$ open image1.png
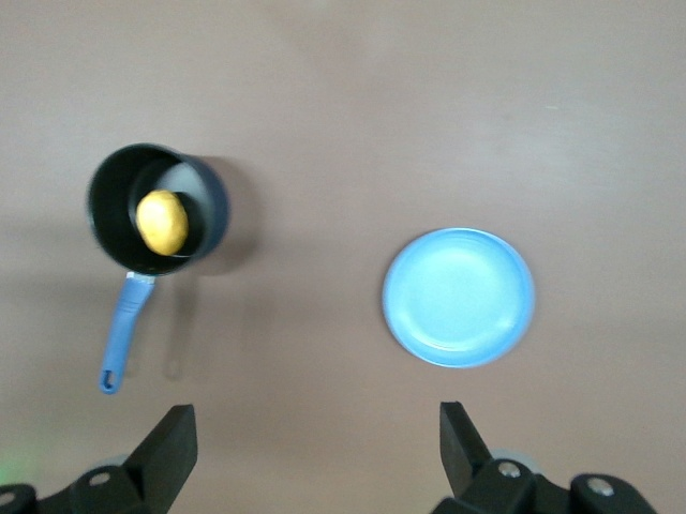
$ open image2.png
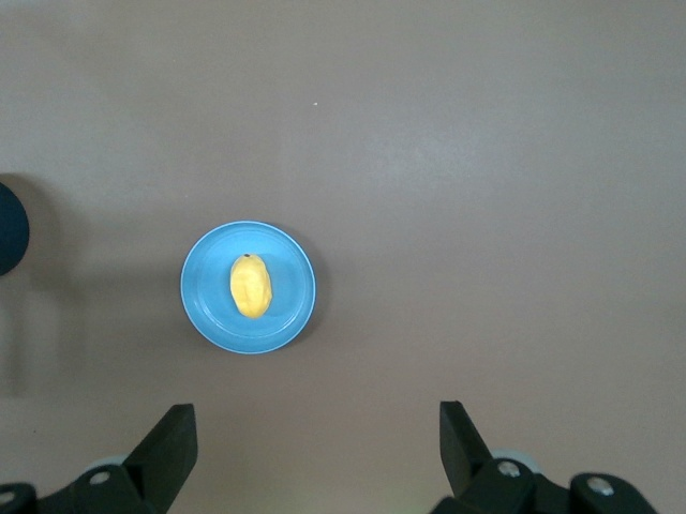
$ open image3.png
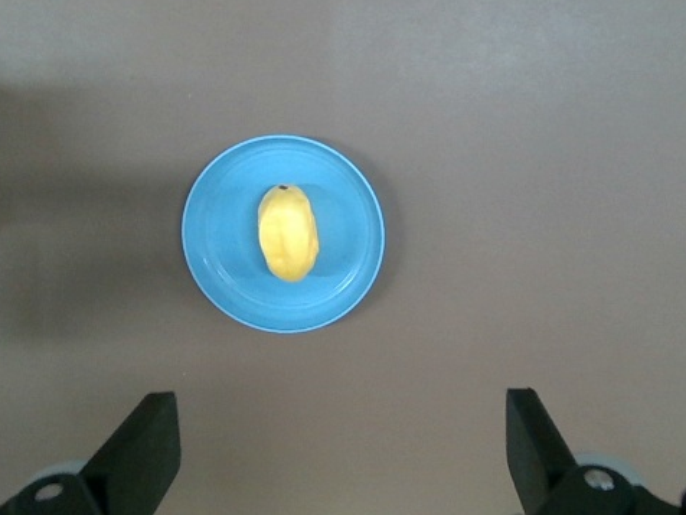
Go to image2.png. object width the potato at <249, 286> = 5.6 cm
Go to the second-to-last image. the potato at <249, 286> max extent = 8.9 cm
